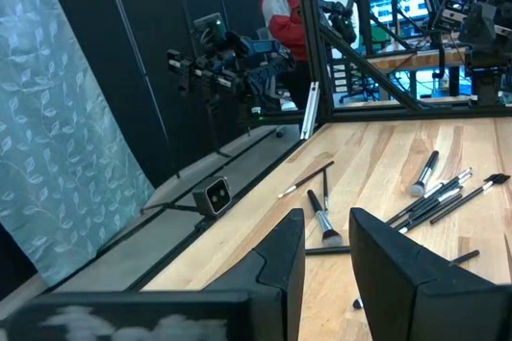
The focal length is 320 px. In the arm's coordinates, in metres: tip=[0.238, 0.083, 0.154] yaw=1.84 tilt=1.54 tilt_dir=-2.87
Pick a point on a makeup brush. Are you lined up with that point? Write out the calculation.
Makeup brush: at (333, 239)
Spot straight below the gripper: below the picture
Error right in the picture ≈ -0.006 m
Error up in the picture ≈ 0.215 m
Picture right, in the arm's axes = (cos(yaw), sin(yaw)) = (cos(1.84), sin(1.84)) = (-0.266, 0.964)
Picture up, in the arm's axes = (-sin(yaw), cos(yaw)) = (-0.964, -0.266)
Move = error right × picture right + error up × picture up = -0.006 × (-0.266, 0.964) + 0.215 × (-0.964, -0.266) = (-0.206, -0.063) m
Target = tip + move = (0.238, 0.083) + (-0.206, -0.063) = (0.032, 0.020) m
Distance to move = √((-0.206)² + (-0.063)²) = 0.215 m
Lined up (within 0.02 m)? 0.215 ≥ 0.02, so no
